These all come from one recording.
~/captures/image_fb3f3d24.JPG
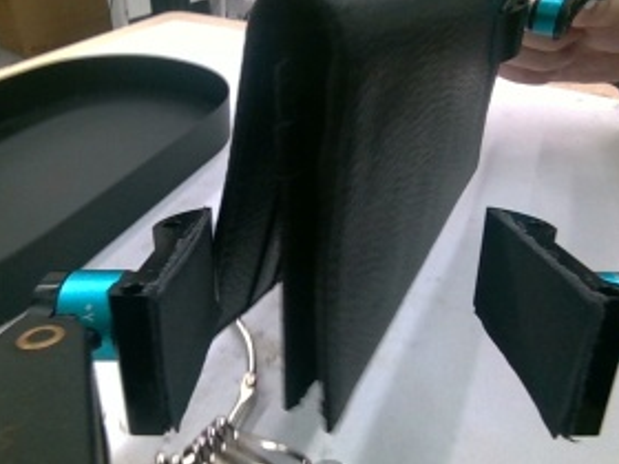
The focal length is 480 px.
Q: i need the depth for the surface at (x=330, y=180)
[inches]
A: About 3.5 inches from the camera.
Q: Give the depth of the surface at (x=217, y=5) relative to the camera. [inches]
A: It's about 102.4 inches away.
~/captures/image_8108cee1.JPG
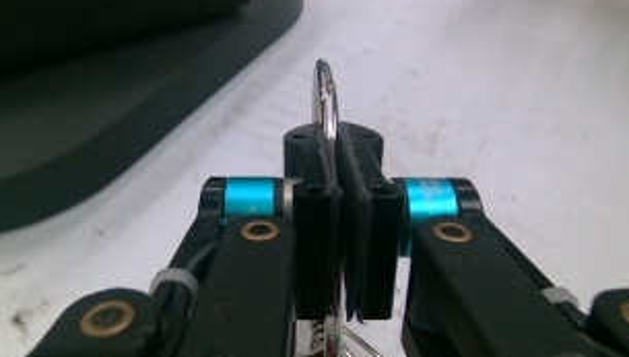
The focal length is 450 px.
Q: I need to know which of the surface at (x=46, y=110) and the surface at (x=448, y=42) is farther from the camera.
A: The surface at (x=448, y=42) is the more distant one.
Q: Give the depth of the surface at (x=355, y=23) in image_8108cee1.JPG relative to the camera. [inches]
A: The surface at (x=355, y=23) in image_8108cee1.JPG sits about 11.7 inches away.
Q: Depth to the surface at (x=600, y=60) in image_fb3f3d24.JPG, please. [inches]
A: Roughly 12.3 inches from the viewpoint.
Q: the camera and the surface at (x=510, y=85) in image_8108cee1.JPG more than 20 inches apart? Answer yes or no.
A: no
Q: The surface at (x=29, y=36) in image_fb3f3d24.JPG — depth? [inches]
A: The camera is 88.2 inches from the surface at (x=29, y=36) in image_fb3f3d24.JPG.
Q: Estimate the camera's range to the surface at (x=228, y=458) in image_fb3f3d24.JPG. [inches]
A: Depth: 6.0 inches.
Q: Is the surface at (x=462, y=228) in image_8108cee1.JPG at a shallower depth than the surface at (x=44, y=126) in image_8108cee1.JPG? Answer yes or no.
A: yes
